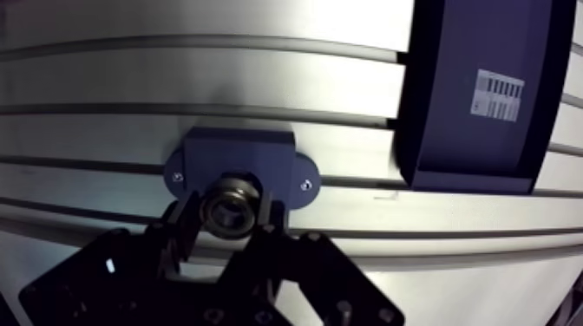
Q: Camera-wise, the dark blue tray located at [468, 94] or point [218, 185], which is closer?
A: Of the two, the dark blue tray located at [468, 94] and point [218, 185], the one nearest the camera is point [218, 185].
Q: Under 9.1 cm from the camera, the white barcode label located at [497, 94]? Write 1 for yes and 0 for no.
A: 0
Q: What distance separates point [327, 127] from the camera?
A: From the viewpoint of this photo, point [327, 127] is 23.7 cm away.
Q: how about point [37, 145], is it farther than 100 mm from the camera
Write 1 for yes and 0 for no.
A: 1
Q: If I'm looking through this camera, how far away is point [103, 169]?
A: Point [103, 169] lies at roughly 25.0 cm from the camera.
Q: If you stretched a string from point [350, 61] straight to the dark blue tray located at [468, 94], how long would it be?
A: The 3D distance between point [350, 61] and the dark blue tray located at [468, 94] comes to 9.6 cm.
